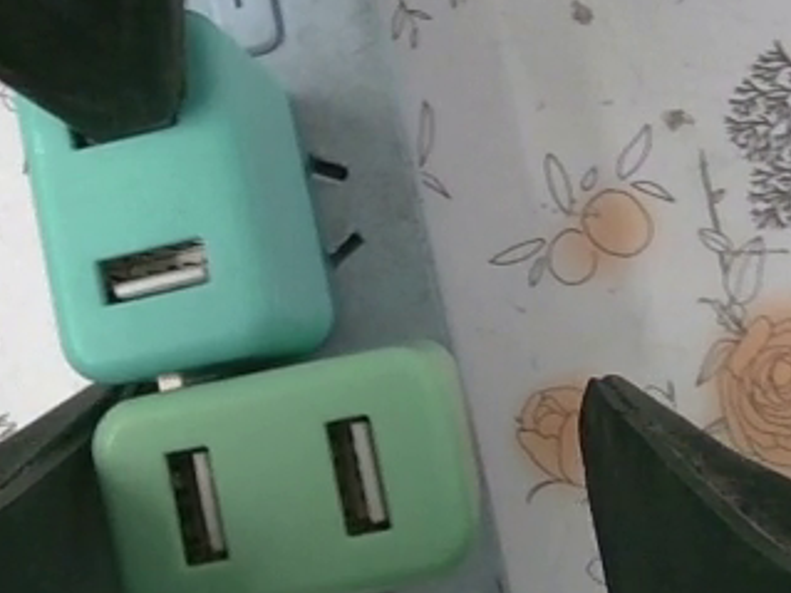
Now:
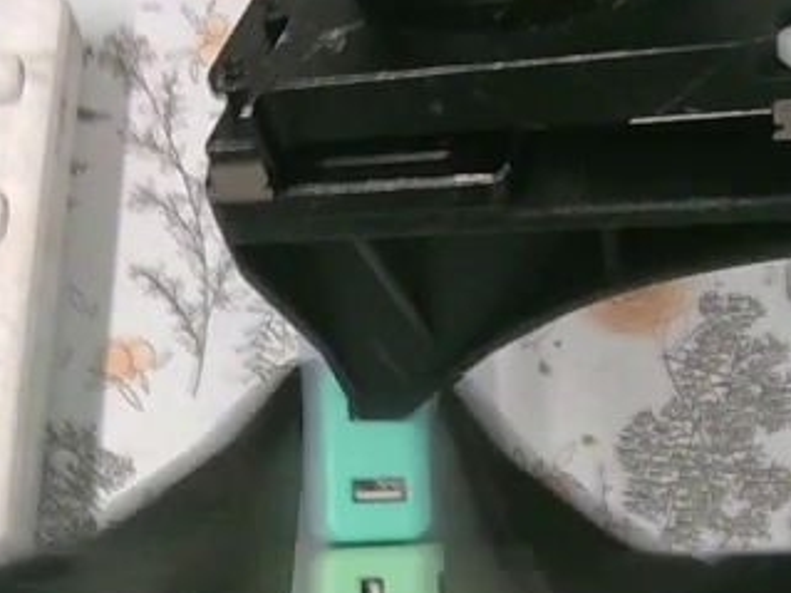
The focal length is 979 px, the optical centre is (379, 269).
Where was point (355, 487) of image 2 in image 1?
[109, 274]
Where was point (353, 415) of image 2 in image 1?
[84, 144]
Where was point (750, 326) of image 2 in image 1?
out of view
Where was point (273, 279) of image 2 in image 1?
moved
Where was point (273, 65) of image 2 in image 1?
out of view
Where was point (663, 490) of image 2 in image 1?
out of view
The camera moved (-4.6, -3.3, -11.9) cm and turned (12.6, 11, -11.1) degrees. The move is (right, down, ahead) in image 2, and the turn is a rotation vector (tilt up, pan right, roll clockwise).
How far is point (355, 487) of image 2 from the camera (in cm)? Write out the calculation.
Same point in image 1: (109, 274)
Lens distortion: small
Corrected for the turn = (109, 274) rotated by (-12.6, -11, 11.1) degrees = (-132, 424)
Parallax in x = -132 − 355 = -487 px
Pixels from centre = -132 − 379 = -511 px
Depth = (focal length × move right − pixels from centre × move ahead) ÷ parallax = (979 × (-4.6) − (-511) × (-11.9)) ÷ (-487) = (-4503.4 − 6080.9) ÷ (-487) = -10584.3 ÷ (-487) = 21.7 cm
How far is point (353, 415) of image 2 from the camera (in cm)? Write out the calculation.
Same point in image 1: (84, 144)
Lens distortion: small
Corrected for the turn = (84, 144) rotated by (-12.6, -11, 11.1) degrees = (-120, 281)
Parallax in x = -120 − 353 = -473 px
Pixels from centre = -120 − 379 = -499 px
Depth = (focal length × move right − pixels from centre × move ahead) ÷ parallax = (979 × (-4.6) − (-499) × (-11.9)) ÷ (-473) = (-4503.4 − 5938.1) ÷ (-473) = -10441.5 ÷ (-473) = 22.1 cm
